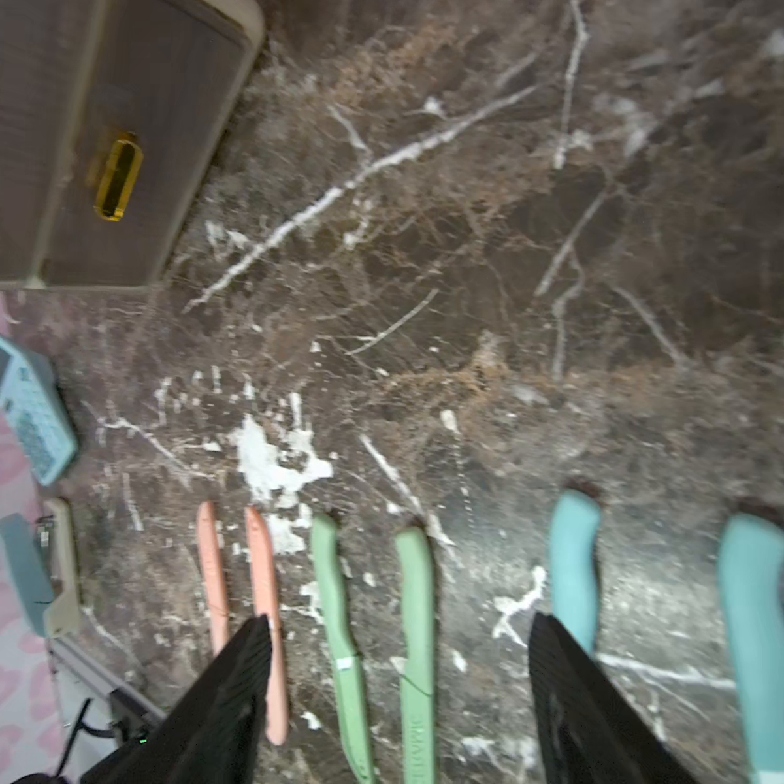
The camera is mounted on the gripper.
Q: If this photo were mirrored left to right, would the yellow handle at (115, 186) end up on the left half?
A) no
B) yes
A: A) no
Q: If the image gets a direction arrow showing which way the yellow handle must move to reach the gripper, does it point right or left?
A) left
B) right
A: B) right
